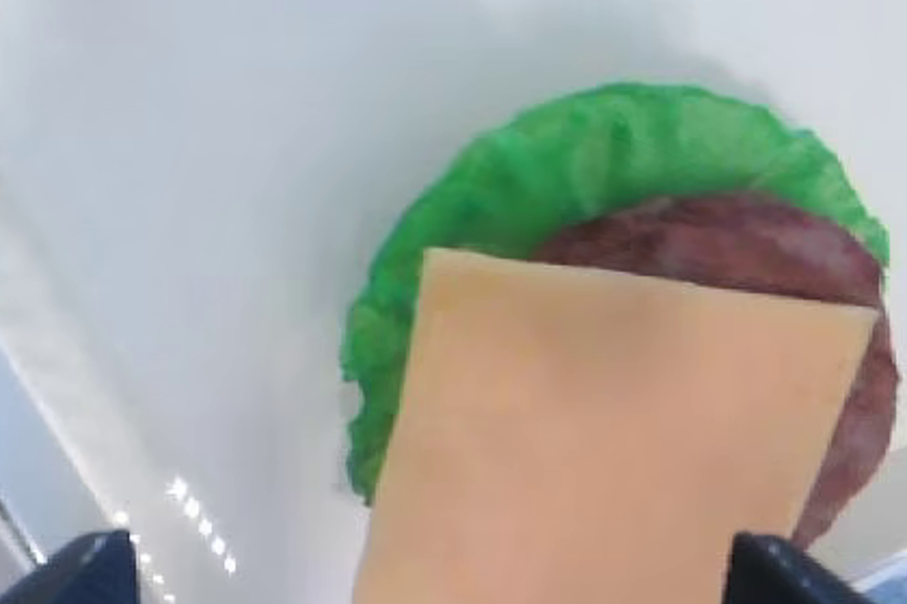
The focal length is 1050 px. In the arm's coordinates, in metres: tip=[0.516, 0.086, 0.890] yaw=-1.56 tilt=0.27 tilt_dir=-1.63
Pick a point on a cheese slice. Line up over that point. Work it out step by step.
Cheese slice: at (599, 423)
Going straight down, the gripper lands at: (285, 276)
Error right in the image ≈ 0.045 m
Error up in the image ≈ -0.013 m
Image right, in the arm's axes = (cos(yaw), sin(yaw)) = (cos(-1.56), sin(-1.56)) = (0.011, -1.000)
Image up, in the arm's axes = (-sin(yaw), cos(yaw)) = (1.000, 0.011)
Move = error right * image right + error up * image up = 0.045 * (0.011, -1.000) + (-0.013) * (1.000, 0.011) = (-0.013, -0.045) m
New position = tip + move = (0.516, 0.086) + (-0.013, -0.045) = (0.503, 0.041) m
Distance to move = sqrt((-0.013)^2 + (-0.045)^2) = 0.047 m
Already lined up (within 0.02 m)? 0.047 >= 0.02, so no
